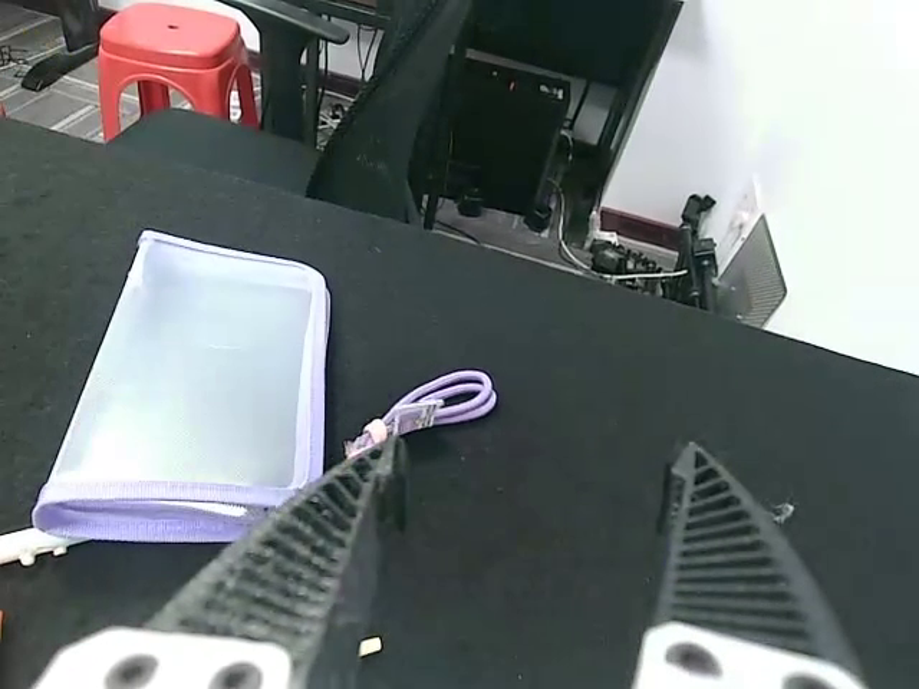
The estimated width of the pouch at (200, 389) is 137 millimeters.
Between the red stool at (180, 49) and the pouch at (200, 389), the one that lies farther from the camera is the red stool.
